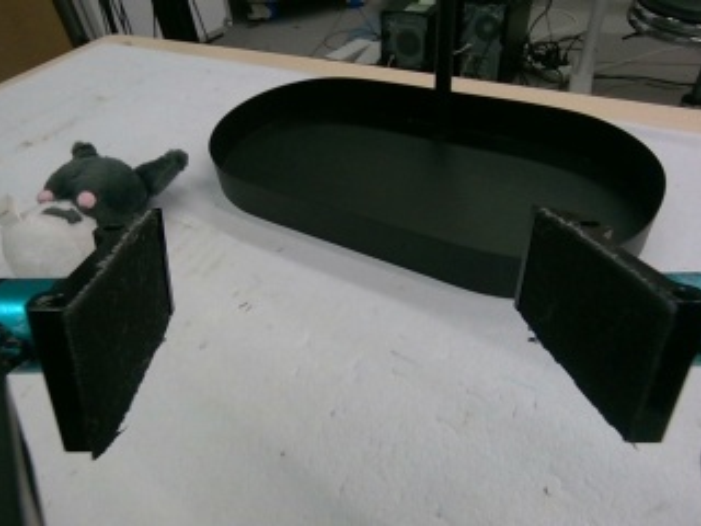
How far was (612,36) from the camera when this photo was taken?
197.2 centimetres

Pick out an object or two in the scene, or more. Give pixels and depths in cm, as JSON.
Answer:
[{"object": "plush", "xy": [84, 204], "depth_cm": 26.7}, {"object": "tray", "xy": [439, 183], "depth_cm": 32.6}]

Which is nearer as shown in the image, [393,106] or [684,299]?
[684,299]

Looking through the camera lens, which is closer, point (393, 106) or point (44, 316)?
point (44, 316)

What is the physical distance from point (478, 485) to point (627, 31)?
2254 mm

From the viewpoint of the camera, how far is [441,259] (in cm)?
25.5

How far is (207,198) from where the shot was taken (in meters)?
0.34

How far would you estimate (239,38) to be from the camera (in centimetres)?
242.8

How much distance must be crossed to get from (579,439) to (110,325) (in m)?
0.19

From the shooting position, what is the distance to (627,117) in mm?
398

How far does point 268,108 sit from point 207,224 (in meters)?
0.13

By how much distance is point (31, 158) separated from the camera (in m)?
0.41

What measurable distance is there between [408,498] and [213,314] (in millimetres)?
137

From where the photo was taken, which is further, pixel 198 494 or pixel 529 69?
pixel 529 69

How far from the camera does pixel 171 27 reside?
141.4 cm

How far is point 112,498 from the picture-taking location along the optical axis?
189mm

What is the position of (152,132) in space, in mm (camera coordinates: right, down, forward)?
(-185, -122, 428)

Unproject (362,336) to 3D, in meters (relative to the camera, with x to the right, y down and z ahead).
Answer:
(0.005, 0.037, 0.240)
